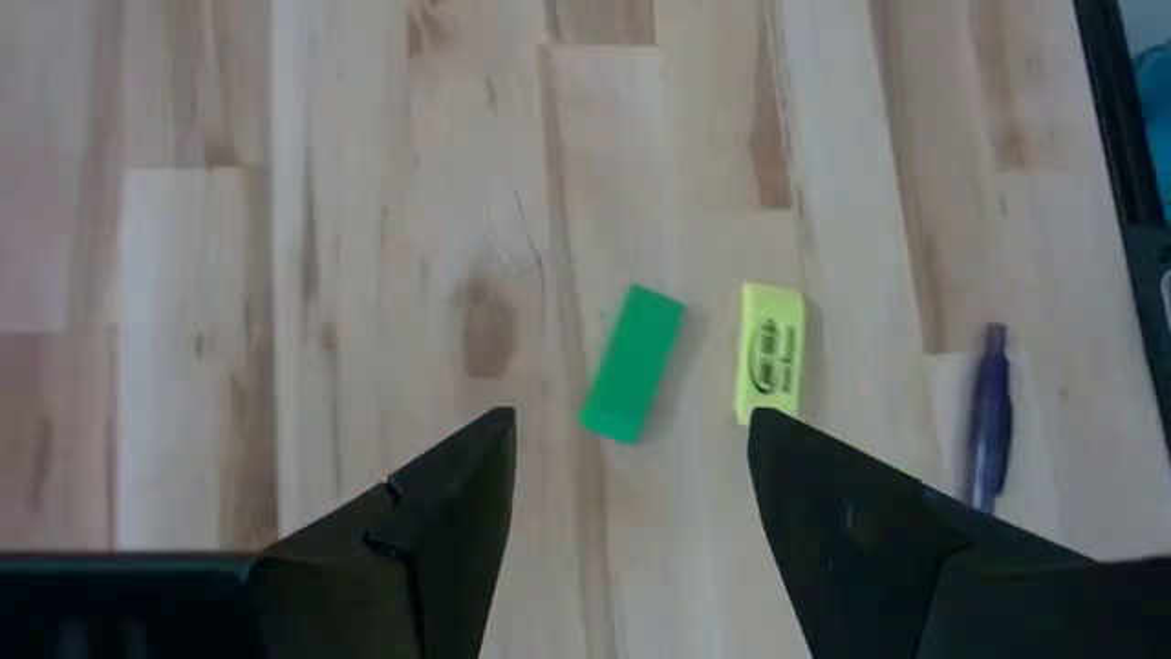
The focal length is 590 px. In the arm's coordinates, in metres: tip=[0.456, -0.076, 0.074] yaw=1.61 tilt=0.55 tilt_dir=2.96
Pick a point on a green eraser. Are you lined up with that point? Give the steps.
Green eraser: at (615, 409)
Going straight down, the gripper lands at: (588, 441)
Offset right in the image: about 0.008 m
Offset up in the image: about 0.011 m
Image right, in the arm's axes = (cos(yaw), sin(yaw)) = (cos(1.61), sin(1.61)) = (-0.039, 0.999)
Image up, in the arm's axes = (-sin(yaw), cos(yaw)) = (-0.999, -0.039)
Move = offset right * image right + offset up * image up = 0.008 * (-0.039, 0.999) + 0.011 * (-0.999, -0.039) = (-0.011, 0.008) m
Target = tip + move = (0.456, -0.076) + (-0.011, 0.008) = (0.445, -0.068) m
Distance to move = sqrt((-0.011)^2 + 0.008^2) = 0.014 m
Lined up (within 0.02 m)? 0.014 < 0.02, so yes
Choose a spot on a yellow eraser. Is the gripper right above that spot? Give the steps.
Yellow eraser: at (771, 357)
Going straight down, the gripper lands at: (588, 441)
Offset right in the image: about 0.062 m
Offset up in the image: about 0.028 m
Image right, in the arm's axes = (cos(yaw), sin(yaw)) = (cos(1.61), sin(1.61)) = (-0.039, 0.999)
Image up, in the arm's axes = (-sin(yaw), cos(yaw)) = (-0.999, -0.039)
Move = offset right * image right + offset up * image up = 0.062 * (-0.039, 0.999) + 0.028 * (-0.999, -0.039) = (-0.030, 0.061) m
Target = tip + move = (0.456, -0.076) + (-0.030, 0.061) = (0.426, -0.015) m
Distance to move = sqrt((-0.030)^2 + 0.061^2) = 0.068 m
Lined up (within 0.02 m)? 0.068 >= 0.02, so no
